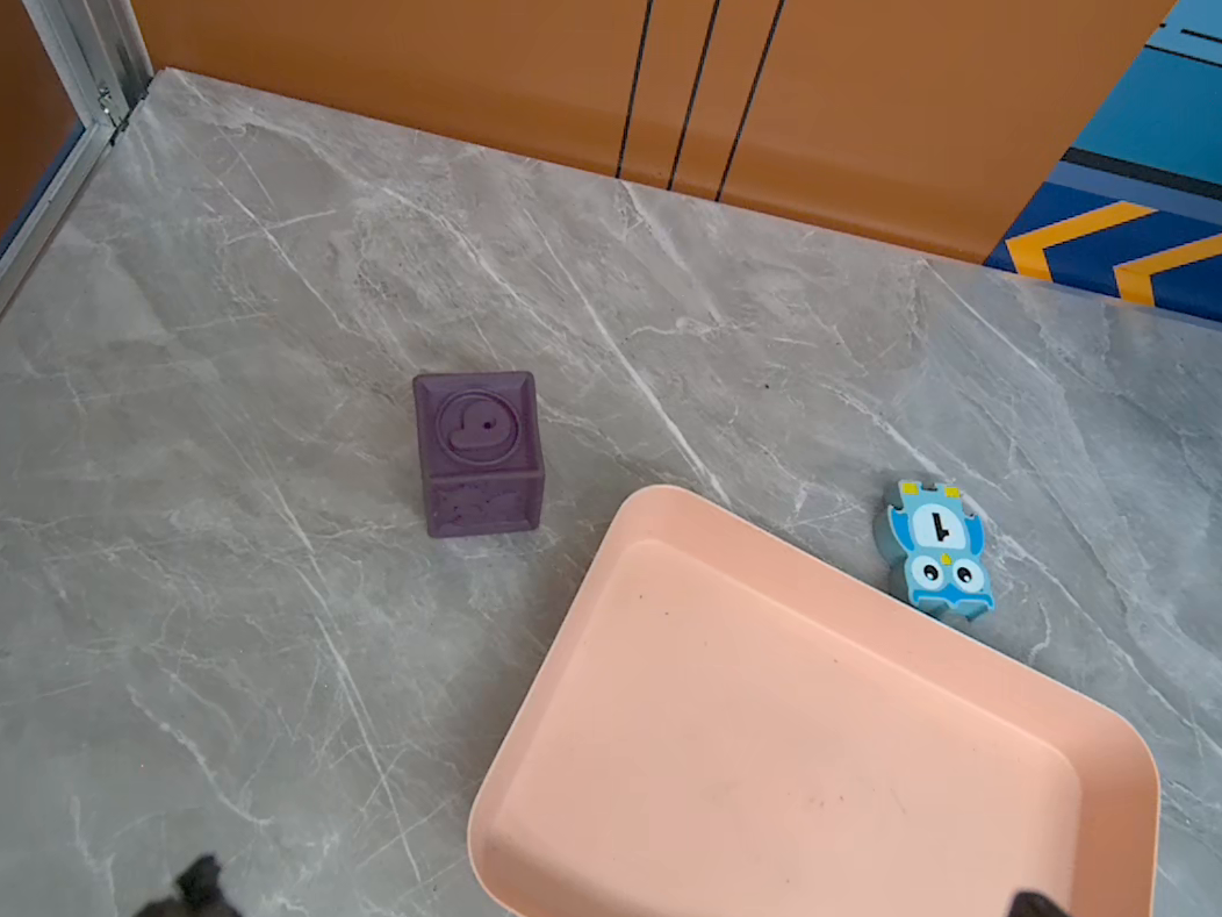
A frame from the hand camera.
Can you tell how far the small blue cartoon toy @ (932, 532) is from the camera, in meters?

0.411 m

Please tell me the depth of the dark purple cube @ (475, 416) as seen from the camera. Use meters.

0.357 m

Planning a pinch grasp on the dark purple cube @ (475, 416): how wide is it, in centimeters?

5.3 cm

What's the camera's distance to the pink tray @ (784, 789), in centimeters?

35.6 cm

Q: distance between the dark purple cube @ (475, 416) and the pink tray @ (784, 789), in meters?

0.213 m

